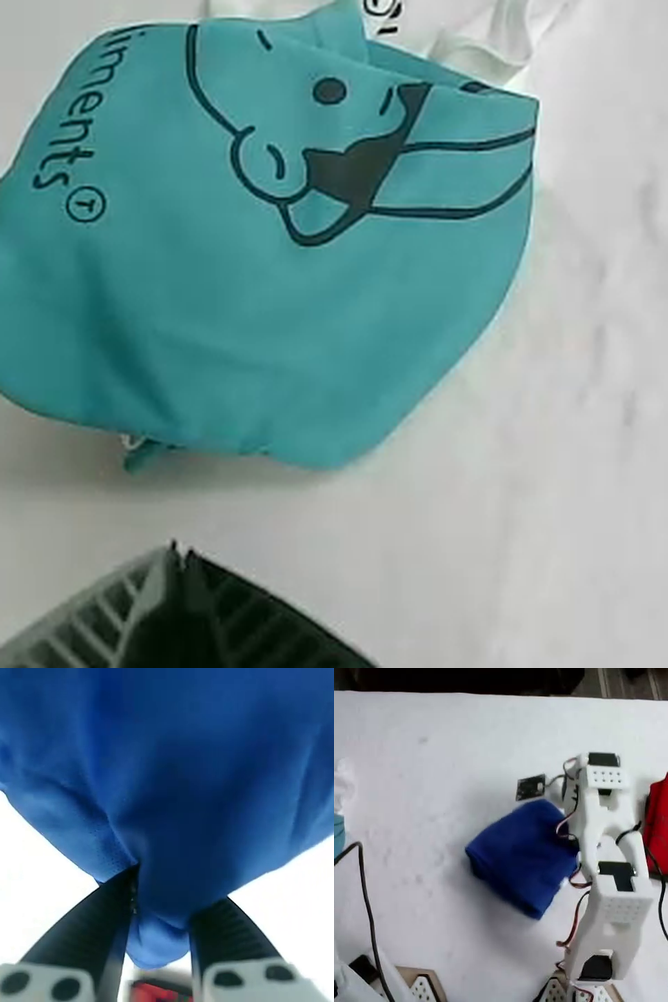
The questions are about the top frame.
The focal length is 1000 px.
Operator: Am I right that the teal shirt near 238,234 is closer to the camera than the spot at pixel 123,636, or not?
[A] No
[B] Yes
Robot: [A]
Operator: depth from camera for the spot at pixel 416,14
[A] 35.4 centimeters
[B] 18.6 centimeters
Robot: [A]
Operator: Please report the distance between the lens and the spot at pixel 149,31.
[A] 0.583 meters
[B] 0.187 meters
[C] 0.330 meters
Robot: [C]
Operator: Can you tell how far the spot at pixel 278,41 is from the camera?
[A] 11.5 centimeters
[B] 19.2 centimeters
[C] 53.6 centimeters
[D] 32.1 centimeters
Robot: [D]
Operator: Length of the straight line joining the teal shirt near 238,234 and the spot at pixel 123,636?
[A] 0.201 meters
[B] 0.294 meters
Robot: [A]
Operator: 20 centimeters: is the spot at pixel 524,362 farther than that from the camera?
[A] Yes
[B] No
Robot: [A]
